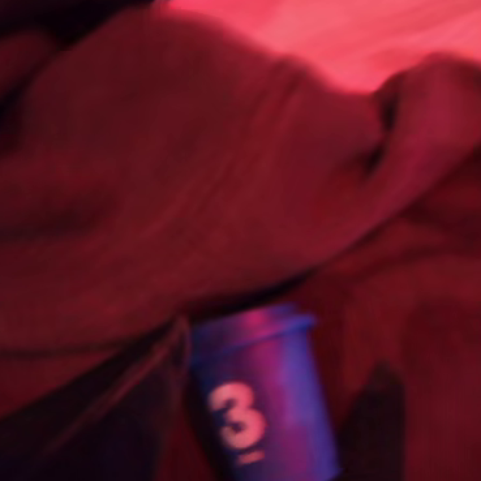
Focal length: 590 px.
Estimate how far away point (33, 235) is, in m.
0.158
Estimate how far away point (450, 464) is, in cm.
15.8
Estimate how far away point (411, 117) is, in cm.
18.9
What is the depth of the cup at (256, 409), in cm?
14.2
